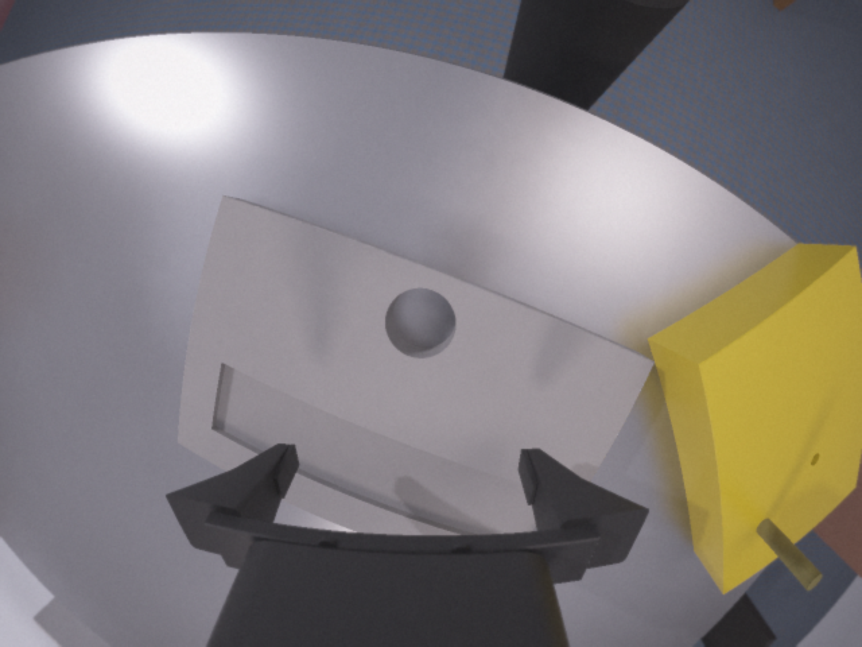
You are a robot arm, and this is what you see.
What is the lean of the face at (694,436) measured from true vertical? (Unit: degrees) About 0°
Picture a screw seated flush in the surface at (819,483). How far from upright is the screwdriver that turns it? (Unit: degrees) About 0°
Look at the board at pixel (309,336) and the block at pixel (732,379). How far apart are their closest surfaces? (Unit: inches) About 0.3 inches
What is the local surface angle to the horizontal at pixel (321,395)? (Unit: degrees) About 0°
